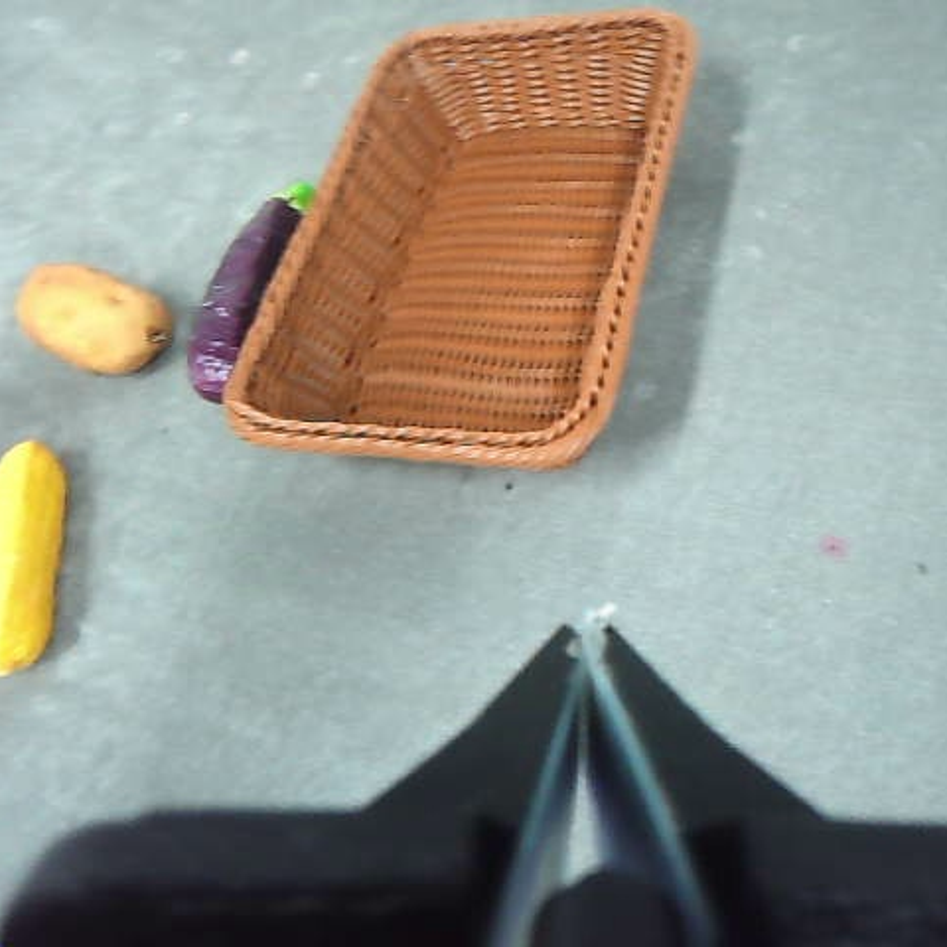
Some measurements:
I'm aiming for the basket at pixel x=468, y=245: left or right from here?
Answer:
Hmm, left.
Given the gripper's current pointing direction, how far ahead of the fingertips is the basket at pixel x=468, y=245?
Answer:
413mm ahead.
